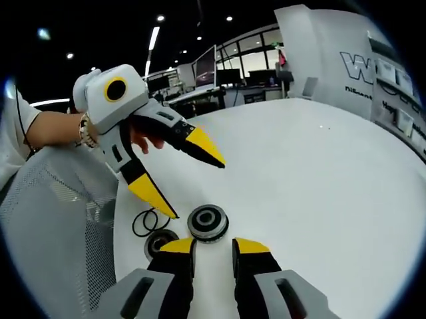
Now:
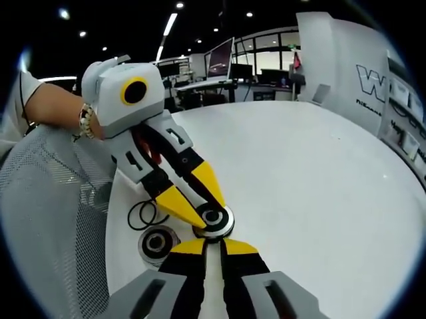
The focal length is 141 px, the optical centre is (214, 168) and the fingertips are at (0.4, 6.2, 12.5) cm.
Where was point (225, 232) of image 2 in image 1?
[218, 231]
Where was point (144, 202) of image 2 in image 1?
[146, 211]
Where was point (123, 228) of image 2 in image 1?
[128, 236]
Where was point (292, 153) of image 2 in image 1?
[284, 149]
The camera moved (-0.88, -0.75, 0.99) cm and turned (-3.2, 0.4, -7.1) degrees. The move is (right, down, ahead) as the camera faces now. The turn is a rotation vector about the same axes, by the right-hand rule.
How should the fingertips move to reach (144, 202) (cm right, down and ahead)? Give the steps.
Match in image 1: (146, 211)
Lens distortion: too large to triangulate
Depth: about 17.0 cm
Right of the camera: about -9.5 cm
Down from the camera: about 4.6 cm
From the fingertips = (right, down, depth) - fingertips = (-9.5, 4.6, 17.0) - (0.4, 6.2, 12.5) = (-9.9, -1.6, 4.5) cm
Between the fingers? no
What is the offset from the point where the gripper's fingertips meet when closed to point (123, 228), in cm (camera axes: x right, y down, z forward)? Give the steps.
Match in image 1: (128, 236)
Lens distortion: large, but it has little effect on this depth
With the camera's turn undone = (128, 236) rotated by (3.2, -0.4, 7.1) degrees = (121, 216)
Parallax in y = 216 - 228 = -12 px
Pixels from centre = 216 - 168 = 48 px
Depth = (focal length * move down - pixels from centre * move ahead) / parallax = (141 * (-0.75) - 48 * 0.99) / (-12) = (-105.75 - 47.52) / (-12) = -153.27 / (-12) = 12.8 cm
Right of the camera: about -10.6 cm
Down from the camera: about 7.0 cm
From the fingertips = (right, down, depth) - fingertips = (-10.6, 7.0, 12.8) - (0.4, 6.2, 12.5) = (-11.0, 0.8, 0.3) cm
Between the fingers? no
